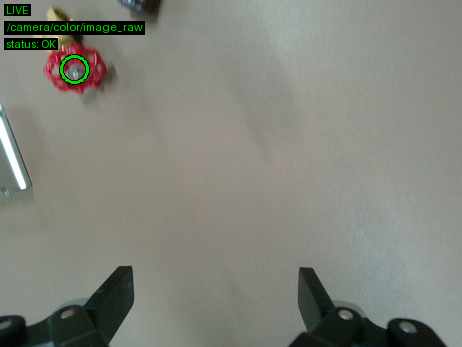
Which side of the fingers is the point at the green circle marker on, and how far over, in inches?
5.1 inches left
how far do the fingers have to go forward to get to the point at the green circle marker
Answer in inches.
Approximately 3.8 inches
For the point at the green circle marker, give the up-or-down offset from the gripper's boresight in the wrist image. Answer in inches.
5.9 inches up
